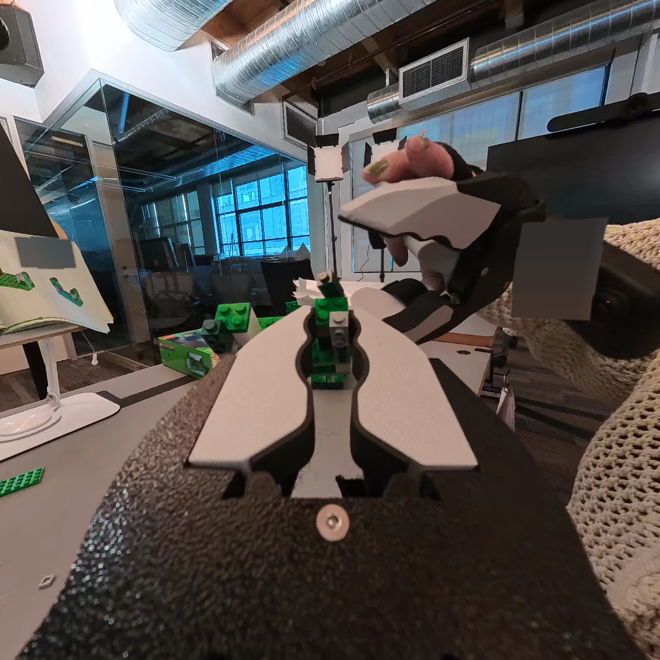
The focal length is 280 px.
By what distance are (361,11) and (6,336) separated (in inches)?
112.87

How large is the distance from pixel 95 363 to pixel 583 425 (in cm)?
412.5

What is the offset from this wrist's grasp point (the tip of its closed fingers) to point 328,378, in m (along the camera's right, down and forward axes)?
(-0.004, 0.109, 0.423)

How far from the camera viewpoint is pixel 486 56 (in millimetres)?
2651

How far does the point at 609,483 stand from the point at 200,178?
5.83m

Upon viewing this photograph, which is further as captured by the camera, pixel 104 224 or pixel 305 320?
pixel 104 224

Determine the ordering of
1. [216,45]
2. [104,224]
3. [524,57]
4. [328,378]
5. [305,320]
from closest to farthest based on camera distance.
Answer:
[305,320] < [328,378] < [524,57] < [216,45] < [104,224]

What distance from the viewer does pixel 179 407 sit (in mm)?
76

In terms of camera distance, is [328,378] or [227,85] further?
[227,85]

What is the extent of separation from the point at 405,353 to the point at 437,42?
4611mm

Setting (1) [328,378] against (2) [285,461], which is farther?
(1) [328,378]

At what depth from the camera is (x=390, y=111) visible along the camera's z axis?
10.736 feet

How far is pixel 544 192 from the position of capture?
7.330 ft

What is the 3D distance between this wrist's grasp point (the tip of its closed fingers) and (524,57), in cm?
391.3

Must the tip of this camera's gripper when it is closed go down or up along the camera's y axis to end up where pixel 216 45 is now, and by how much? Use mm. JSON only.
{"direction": "up", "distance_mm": 2821}

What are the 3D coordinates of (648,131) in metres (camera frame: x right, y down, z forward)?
(2.169, -1.353, 1.884)

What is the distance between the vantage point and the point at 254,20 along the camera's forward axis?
2.93 m

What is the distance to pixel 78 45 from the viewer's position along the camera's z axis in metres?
2.12

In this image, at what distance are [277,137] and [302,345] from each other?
4296 mm

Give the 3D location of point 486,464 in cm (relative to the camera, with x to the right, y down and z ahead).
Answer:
(3.6, 3.1, 6.3)

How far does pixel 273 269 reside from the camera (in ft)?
5.54

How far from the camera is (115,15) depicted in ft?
6.97

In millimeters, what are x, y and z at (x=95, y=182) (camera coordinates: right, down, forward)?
(-2717, -1703, 3202)

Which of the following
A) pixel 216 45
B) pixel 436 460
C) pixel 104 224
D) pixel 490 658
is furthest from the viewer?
pixel 104 224

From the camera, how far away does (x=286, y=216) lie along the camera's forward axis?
4907mm

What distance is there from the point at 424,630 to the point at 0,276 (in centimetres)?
63.5

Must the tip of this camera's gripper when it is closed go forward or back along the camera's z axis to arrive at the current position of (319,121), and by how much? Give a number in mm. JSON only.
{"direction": "forward", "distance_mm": 3941}
